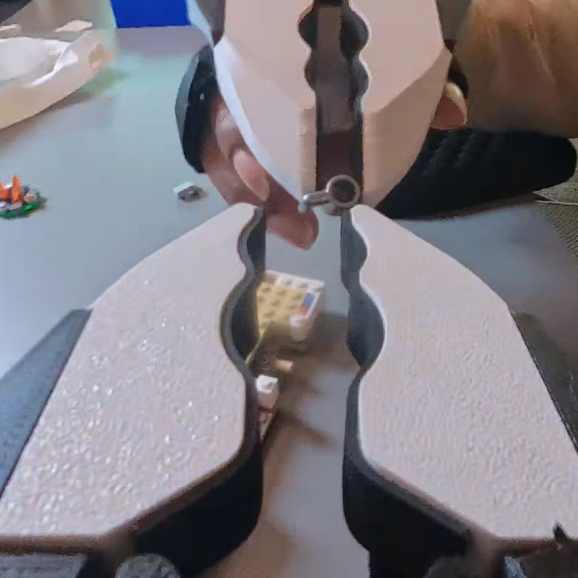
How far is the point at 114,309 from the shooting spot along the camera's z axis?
0.096 m

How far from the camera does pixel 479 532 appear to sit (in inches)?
2.56

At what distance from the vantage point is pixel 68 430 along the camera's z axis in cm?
7.7

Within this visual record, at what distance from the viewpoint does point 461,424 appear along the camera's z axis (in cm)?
7.7

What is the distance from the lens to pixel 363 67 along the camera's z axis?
154mm

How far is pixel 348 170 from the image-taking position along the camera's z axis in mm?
145

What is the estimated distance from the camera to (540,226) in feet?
1.179

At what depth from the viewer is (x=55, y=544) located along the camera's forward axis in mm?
65

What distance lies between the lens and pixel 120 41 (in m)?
0.671

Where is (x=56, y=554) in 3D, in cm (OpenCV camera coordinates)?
(-2.4, 2.7, 6.5)

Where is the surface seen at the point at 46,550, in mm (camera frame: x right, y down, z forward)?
(-25, 27, 65)

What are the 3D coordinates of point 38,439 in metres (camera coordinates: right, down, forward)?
(-0.031, 0.018, 0.075)
